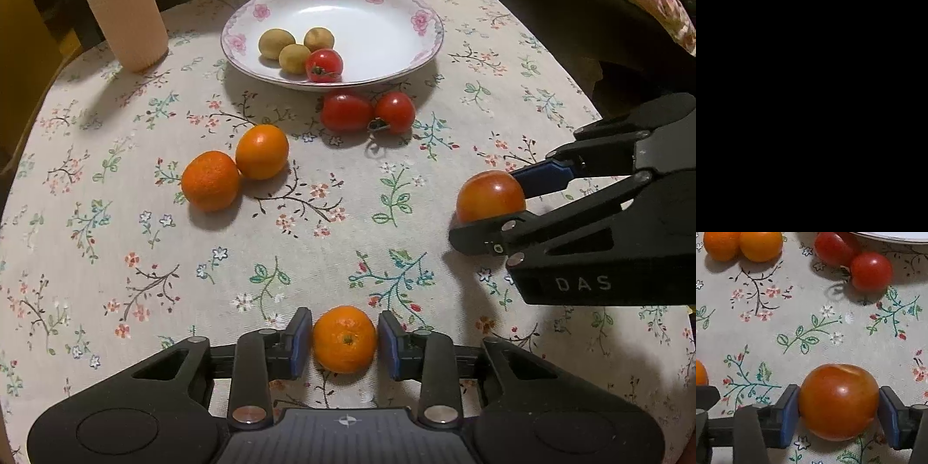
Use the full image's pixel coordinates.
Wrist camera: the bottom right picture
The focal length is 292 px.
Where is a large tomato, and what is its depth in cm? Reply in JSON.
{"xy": [837, 400], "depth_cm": 12.0}
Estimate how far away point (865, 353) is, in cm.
18.5
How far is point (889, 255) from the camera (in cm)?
21.6
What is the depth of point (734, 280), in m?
0.22
